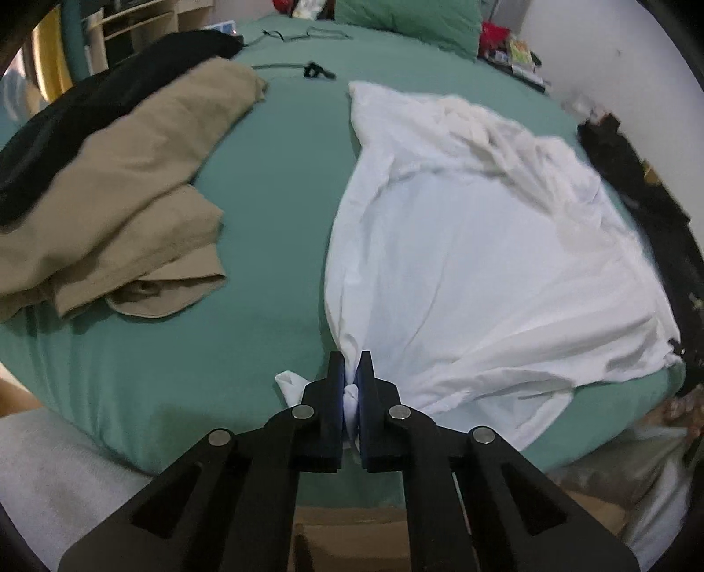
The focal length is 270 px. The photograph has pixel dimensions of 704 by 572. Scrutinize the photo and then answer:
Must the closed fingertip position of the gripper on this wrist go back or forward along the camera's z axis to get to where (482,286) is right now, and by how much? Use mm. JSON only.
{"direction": "forward", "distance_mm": 33}

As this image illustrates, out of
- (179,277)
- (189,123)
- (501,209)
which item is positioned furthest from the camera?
(501,209)

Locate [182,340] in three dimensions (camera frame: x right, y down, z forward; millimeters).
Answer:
(-84, 27, 117)

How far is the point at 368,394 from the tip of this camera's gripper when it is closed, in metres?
0.04

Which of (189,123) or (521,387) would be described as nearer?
(521,387)

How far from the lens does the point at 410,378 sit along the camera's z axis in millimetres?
130

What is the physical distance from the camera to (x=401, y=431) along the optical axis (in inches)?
2.72

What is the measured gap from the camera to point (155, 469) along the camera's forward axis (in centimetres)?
8.3

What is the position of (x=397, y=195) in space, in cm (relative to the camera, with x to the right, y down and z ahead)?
(3.4, -6.4, 18.0)

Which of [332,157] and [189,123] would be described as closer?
[189,123]

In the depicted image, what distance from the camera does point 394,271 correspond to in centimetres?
15.2

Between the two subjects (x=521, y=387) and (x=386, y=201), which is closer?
(x=521, y=387)

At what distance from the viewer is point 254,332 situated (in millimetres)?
126

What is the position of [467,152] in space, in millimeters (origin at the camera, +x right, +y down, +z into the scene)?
(121, -137, 232)

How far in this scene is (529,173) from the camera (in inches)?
9.74

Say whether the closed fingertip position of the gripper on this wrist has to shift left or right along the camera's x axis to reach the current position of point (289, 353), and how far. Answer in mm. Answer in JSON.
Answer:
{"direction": "left", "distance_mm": 28}

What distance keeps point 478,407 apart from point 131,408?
7.37 inches

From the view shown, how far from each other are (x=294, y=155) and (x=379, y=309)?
0.15 meters

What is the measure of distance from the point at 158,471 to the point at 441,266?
199mm

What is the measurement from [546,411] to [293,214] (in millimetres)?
216

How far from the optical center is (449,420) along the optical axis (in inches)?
4.99

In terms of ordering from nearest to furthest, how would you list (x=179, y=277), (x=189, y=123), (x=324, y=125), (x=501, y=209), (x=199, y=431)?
(x=199, y=431)
(x=179, y=277)
(x=189, y=123)
(x=501, y=209)
(x=324, y=125)

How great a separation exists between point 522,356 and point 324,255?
0.435 feet

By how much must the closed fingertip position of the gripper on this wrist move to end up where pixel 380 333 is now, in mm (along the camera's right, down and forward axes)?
(16, -11, 4)

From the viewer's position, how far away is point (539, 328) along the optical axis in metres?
0.14

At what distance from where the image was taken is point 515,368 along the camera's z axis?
5.04 inches

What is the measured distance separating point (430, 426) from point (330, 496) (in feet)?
0.23
